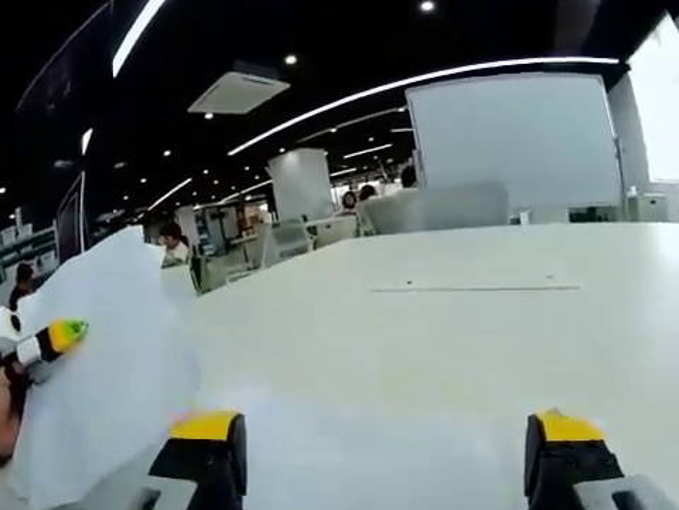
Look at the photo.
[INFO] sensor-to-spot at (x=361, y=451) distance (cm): 13
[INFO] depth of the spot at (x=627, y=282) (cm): 23
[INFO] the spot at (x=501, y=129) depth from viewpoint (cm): 100
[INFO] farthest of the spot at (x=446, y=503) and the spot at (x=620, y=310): spot at (x=620, y=310)
